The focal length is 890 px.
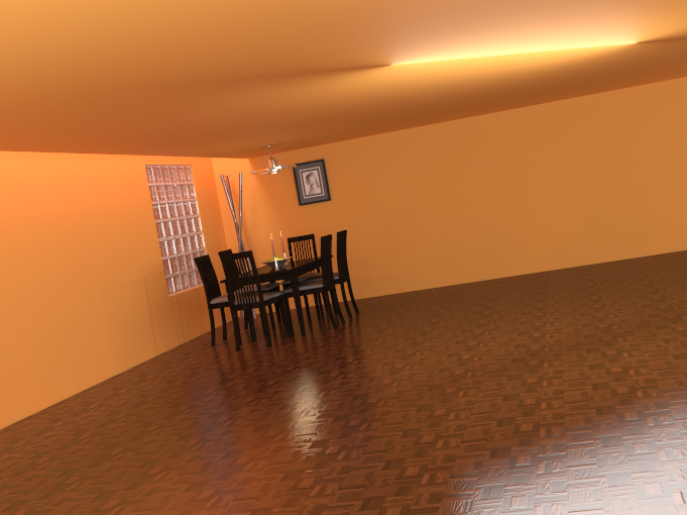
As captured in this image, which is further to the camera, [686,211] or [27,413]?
[686,211]

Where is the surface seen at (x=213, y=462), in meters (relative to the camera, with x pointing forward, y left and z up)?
(4.05, 0.58, -0.92)

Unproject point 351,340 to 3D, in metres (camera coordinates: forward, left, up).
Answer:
(6.89, -0.06, -0.64)

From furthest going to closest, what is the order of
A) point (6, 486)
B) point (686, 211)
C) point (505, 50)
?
point (686, 211) → point (505, 50) → point (6, 486)

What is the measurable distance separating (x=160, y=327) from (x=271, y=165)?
1808 mm

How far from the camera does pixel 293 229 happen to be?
32.3 feet

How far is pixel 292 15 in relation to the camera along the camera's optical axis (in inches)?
122

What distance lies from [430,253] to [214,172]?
2572mm

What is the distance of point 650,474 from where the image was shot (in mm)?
2905

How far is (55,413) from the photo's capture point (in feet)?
19.8

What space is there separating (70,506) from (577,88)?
5.87 m

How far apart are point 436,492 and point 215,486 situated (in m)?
1.02

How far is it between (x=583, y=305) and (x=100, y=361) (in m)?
3.74

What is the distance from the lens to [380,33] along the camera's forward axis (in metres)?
3.72

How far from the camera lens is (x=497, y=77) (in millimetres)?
6025

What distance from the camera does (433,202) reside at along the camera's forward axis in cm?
945

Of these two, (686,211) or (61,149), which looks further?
(686,211)

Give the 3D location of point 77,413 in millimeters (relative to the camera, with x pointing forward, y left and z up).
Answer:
(5895, 1720, -1007)

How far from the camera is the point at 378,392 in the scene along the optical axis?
4887 mm

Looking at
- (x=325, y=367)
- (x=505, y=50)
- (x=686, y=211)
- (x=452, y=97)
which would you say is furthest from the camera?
(x=686, y=211)

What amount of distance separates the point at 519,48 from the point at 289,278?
133 inches

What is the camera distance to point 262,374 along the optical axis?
612 cm

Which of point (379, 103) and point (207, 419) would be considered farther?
point (379, 103)
